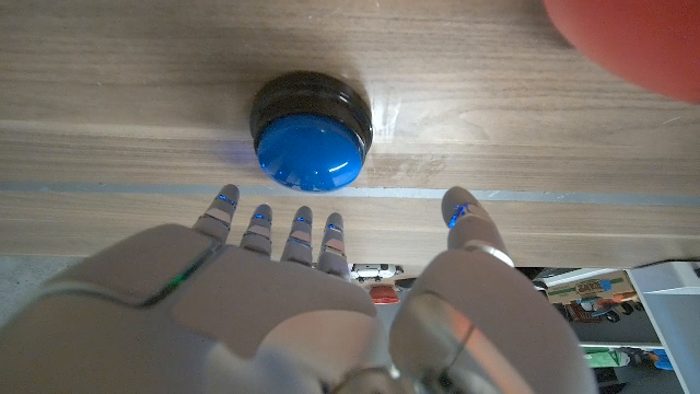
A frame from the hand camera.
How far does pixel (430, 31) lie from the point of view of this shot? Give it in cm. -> Roughly 12.2 cm from the viewpoint.
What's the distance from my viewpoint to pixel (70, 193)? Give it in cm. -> Depth: 26.4 cm.
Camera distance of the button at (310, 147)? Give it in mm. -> Somewhere near 148 mm.
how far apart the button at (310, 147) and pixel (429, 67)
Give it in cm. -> My estimate is 8.1 cm.
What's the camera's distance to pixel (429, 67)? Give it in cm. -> 13.8 cm from the camera.
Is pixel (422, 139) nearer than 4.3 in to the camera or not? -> No
